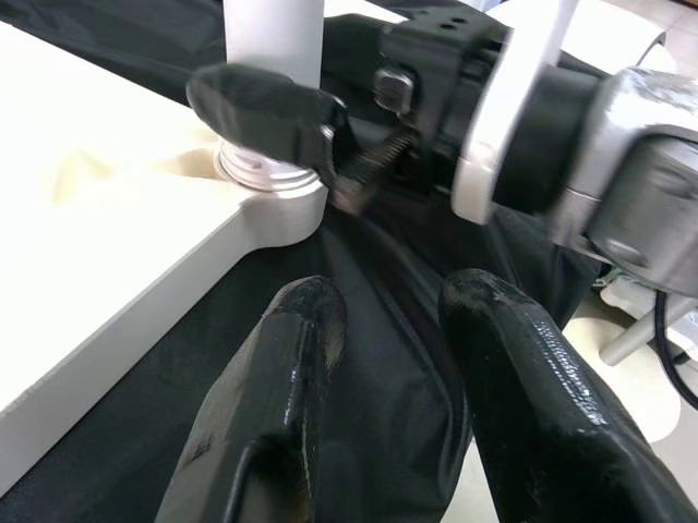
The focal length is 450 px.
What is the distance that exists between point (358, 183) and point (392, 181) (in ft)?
0.047

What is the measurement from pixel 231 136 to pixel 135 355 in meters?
0.096

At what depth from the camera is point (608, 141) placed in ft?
0.334

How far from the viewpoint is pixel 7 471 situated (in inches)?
5.80

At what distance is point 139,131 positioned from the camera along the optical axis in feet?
0.700

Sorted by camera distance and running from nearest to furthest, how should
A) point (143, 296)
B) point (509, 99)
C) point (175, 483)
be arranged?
point (175, 483), point (509, 99), point (143, 296)

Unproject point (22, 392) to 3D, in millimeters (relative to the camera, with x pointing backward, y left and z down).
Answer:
(-132, 100, 40)

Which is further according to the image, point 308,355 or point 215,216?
point 215,216

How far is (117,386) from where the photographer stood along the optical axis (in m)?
0.178

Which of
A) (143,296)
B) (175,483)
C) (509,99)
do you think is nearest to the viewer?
(175,483)

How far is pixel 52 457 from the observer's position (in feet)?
0.525

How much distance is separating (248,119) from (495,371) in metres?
0.108

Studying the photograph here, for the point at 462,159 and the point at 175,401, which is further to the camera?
the point at 175,401

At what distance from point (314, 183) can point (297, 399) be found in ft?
0.504

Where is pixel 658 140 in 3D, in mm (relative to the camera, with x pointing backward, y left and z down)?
(-98, -68, -27)

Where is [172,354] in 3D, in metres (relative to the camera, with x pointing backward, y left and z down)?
(-0.190, 0.078, 0.041)

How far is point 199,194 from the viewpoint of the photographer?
19.3 cm

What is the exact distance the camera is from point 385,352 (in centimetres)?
22.1

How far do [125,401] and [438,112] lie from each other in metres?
0.159

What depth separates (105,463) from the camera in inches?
6.37

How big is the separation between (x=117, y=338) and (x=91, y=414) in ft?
0.123

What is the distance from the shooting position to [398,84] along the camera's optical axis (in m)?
0.123

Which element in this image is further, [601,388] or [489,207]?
[489,207]
